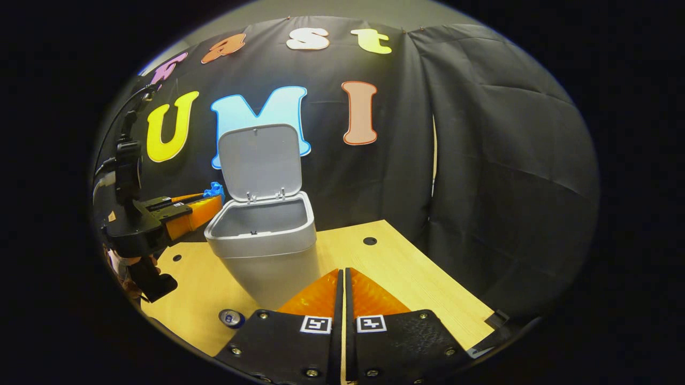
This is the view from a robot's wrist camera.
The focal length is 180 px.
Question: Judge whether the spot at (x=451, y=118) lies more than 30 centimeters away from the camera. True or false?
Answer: true

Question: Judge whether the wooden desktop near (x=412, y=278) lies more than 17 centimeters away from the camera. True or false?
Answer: true

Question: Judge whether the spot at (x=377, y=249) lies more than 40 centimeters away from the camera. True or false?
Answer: true

